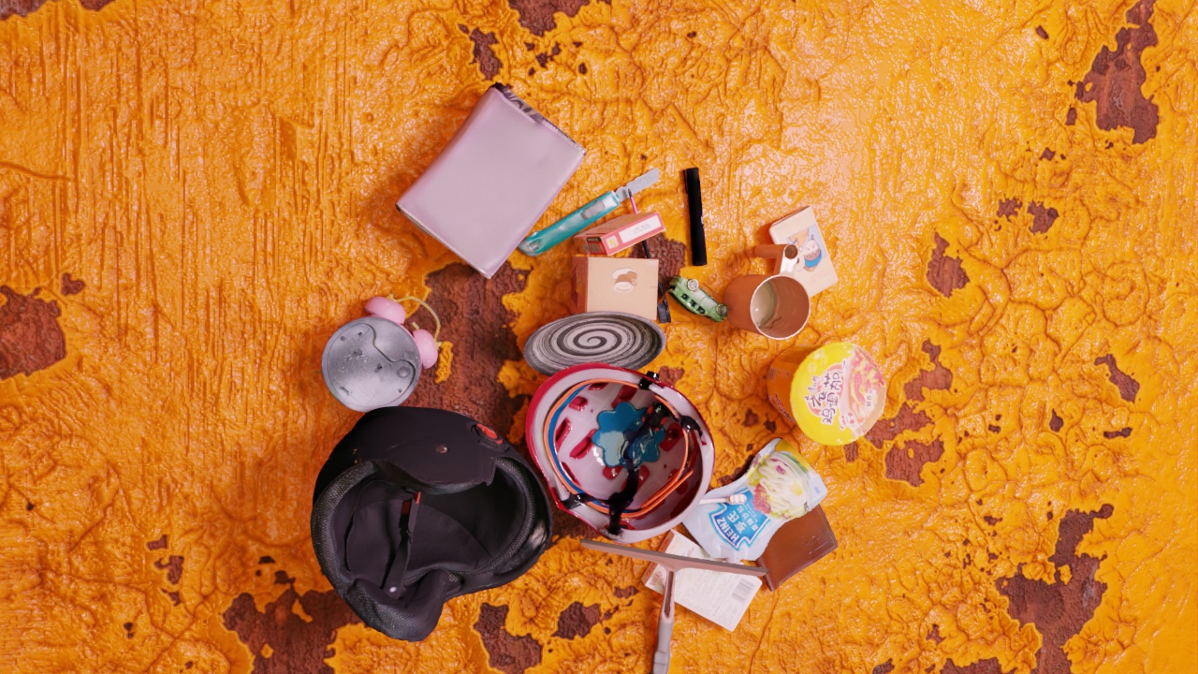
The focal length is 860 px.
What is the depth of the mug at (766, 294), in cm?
114.3
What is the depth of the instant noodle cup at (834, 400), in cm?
117.4
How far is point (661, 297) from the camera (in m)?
1.136
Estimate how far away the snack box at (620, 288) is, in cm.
109.9
